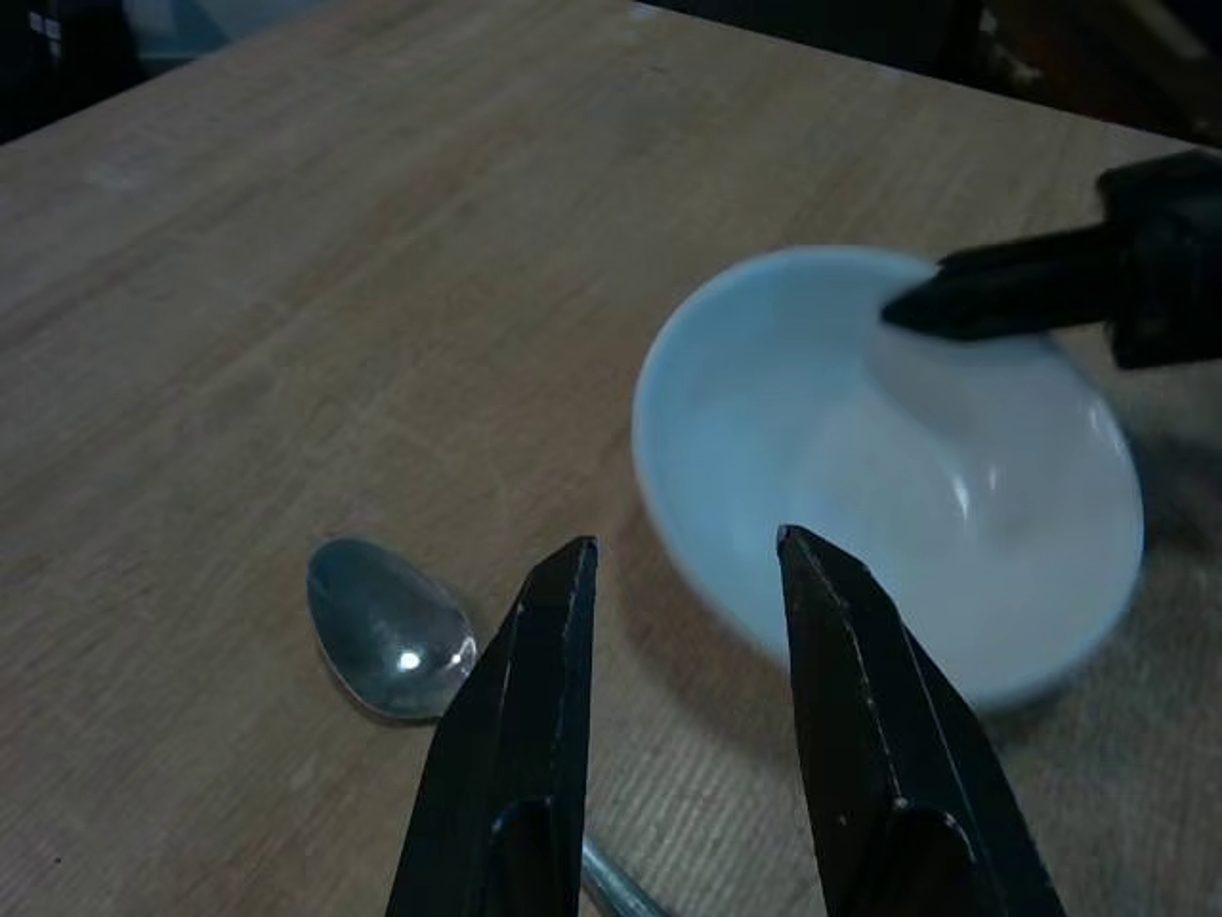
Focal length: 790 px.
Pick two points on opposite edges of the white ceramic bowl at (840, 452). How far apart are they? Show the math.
Real size ≈ 14.7 cm
Opposite edges: (659, 334), (1109, 629)
Size in the image = √((1109 − 659)² + (629 − 334)²) = 538 px
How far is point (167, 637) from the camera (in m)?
0.232
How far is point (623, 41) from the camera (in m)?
0.518
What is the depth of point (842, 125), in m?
0.443
